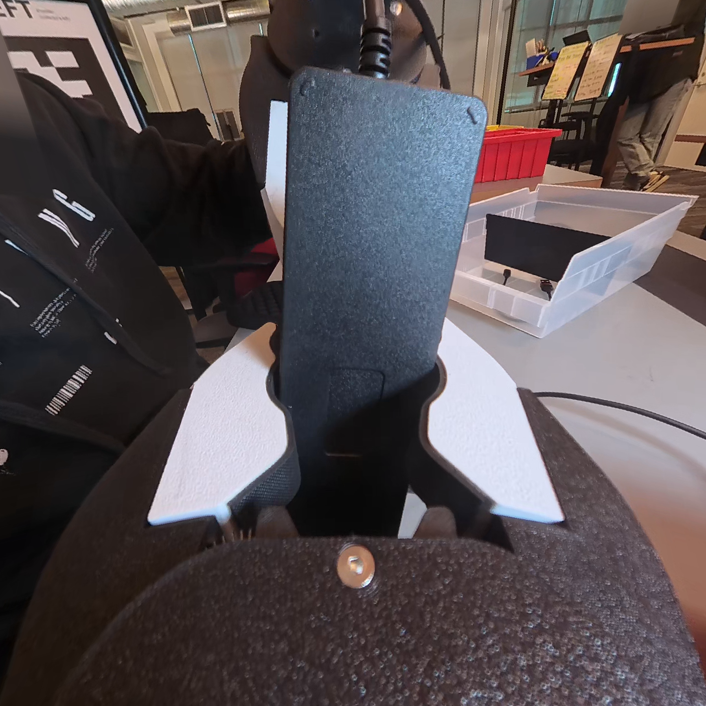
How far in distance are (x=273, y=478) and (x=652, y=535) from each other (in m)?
0.247

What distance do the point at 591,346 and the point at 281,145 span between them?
0.360m

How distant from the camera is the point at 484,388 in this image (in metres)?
0.090

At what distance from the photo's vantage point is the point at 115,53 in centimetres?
56.9

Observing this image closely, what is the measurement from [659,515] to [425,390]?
219mm

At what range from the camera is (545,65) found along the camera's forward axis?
8.952ft

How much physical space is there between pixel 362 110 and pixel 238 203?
1.126ft

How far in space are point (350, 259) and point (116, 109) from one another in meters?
0.812

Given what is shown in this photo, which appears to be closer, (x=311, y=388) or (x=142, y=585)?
(x=142, y=585)

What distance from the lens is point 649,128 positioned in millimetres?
2630

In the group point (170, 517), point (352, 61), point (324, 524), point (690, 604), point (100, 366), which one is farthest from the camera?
point (100, 366)

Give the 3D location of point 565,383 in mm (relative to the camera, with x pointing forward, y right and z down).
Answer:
(298, 200, 28)

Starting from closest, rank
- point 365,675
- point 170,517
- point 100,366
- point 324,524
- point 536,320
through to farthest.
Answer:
point 365,675
point 170,517
point 324,524
point 100,366
point 536,320

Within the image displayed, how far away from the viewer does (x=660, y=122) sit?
2.607m

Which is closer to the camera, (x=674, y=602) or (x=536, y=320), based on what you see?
(x=674, y=602)

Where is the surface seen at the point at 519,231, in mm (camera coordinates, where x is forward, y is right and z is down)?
(456, 243, -178)

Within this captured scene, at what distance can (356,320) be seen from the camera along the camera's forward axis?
0.086 m

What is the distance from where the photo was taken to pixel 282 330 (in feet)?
0.282

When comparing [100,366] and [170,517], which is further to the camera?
[100,366]

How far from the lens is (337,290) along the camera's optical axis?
0.083m

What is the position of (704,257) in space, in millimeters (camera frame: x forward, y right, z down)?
(477, 538, -147)

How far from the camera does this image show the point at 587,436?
0.823 ft

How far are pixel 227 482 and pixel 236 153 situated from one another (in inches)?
14.95
